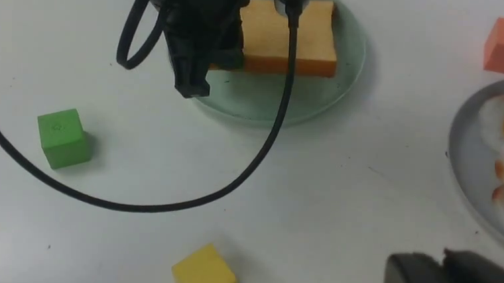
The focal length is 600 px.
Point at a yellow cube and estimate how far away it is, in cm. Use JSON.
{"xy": [206, 282], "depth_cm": 43.2}
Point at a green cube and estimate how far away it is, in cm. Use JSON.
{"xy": [65, 144], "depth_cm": 50.6}
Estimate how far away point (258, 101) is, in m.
0.554
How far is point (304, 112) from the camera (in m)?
0.543
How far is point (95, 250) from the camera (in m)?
0.488
